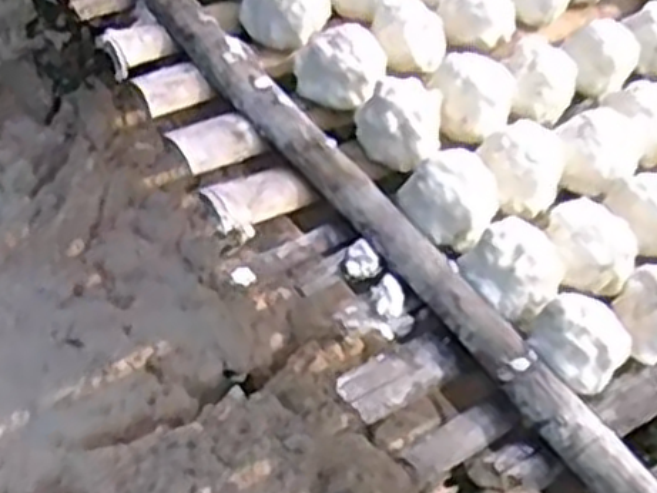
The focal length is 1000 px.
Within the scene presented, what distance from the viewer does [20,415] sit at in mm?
1316

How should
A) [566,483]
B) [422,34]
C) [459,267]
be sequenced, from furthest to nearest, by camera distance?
[422,34], [459,267], [566,483]

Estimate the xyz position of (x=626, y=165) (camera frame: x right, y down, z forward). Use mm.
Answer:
(251, -70, 920)

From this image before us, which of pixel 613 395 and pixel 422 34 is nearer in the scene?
pixel 613 395

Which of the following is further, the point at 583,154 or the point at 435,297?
the point at 583,154

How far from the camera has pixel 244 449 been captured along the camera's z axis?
1.305 m

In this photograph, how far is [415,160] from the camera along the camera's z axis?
34.46 inches

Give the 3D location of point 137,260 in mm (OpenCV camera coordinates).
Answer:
(-284, 20, 1479)

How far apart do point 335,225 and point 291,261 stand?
0.061 metres

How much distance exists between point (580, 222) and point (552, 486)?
22.5 cm

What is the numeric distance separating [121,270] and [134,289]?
1.69 inches

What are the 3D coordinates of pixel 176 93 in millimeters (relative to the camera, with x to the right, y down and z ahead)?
(-134, -136, 880)

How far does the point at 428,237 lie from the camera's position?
2.749ft

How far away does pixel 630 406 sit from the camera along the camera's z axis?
79.9 centimetres

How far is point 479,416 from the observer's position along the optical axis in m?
0.765

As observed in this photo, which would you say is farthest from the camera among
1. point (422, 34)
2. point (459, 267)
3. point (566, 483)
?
point (422, 34)

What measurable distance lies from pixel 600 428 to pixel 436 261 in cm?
16.8

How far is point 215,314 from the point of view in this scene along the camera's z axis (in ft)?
4.727

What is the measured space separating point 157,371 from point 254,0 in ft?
1.987

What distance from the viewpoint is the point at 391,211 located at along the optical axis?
0.831 m

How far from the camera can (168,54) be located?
0.930 metres

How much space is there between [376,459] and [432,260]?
573 mm
